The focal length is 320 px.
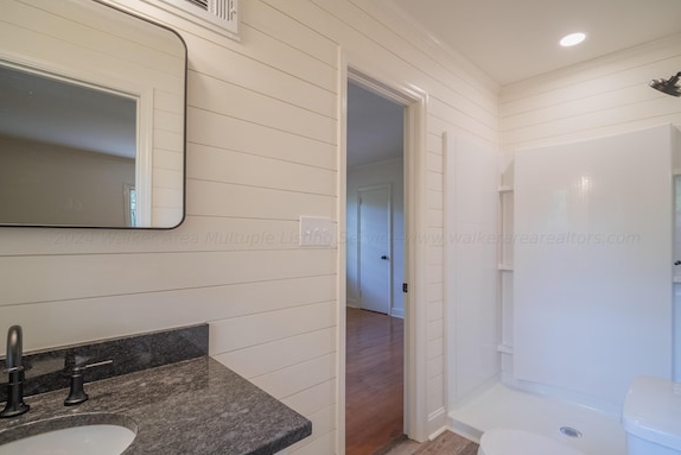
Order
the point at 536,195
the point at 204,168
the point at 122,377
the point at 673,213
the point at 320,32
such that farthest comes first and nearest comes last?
1. the point at 536,195
2. the point at 673,213
3. the point at 320,32
4. the point at 204,168
5. the point at 122,377

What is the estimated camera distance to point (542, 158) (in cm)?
244

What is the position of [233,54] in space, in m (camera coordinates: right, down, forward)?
(-0.41, -0.66, 1.22)

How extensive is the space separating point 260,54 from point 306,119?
0.31m

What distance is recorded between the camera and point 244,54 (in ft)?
4.12

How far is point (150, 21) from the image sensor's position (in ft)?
3.36

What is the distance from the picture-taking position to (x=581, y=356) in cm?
224

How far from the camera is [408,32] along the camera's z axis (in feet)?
6.48

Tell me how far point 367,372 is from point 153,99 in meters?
2.82

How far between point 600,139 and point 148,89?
8.88ft

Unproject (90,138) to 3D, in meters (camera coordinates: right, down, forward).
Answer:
(-0.72, -0.26, 0.92)

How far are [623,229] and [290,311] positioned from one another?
2.28m

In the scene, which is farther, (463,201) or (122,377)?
(463,201)

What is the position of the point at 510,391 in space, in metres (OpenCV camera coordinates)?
(1.37, 1.32, 2.50)

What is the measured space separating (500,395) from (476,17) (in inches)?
105

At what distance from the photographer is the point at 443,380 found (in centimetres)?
214

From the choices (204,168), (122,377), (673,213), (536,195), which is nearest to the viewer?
(122,377)

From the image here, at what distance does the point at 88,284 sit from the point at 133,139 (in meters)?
0.45

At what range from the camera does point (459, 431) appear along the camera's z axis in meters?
2.06

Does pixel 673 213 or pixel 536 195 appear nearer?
pixel 673 213

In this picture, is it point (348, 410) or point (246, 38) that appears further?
point (348, 410)

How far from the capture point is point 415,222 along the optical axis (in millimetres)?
2008

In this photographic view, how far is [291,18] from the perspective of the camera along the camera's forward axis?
1.40m
